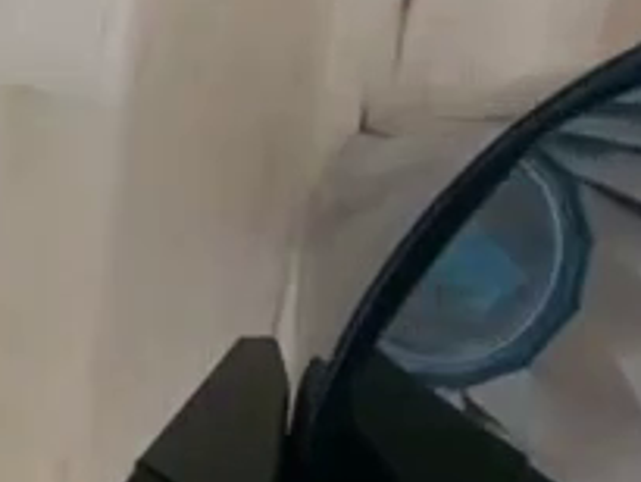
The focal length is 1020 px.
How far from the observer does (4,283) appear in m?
0.225

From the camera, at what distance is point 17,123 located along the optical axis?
0.217 m

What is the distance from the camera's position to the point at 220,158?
0.735 ft

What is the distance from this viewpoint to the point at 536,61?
228 mm

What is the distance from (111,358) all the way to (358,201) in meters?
0.067

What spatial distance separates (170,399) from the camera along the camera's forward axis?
236 mm

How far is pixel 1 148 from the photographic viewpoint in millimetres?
218

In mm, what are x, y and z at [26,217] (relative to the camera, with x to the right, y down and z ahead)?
(-66, -5, 222)

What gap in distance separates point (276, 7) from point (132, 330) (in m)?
0.079

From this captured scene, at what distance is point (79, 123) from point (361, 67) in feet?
0.206

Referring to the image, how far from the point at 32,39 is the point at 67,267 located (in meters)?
0.052

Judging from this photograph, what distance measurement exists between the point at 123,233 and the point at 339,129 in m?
0.053

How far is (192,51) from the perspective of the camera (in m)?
0.218

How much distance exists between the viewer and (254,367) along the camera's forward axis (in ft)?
0.315

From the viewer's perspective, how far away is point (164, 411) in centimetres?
23.6

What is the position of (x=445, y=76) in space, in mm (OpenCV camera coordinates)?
(26, -36, 226)

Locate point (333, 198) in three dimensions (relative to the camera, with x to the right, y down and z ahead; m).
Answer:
(0.002, -0.010, 0.229)

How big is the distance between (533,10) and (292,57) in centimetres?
5.3
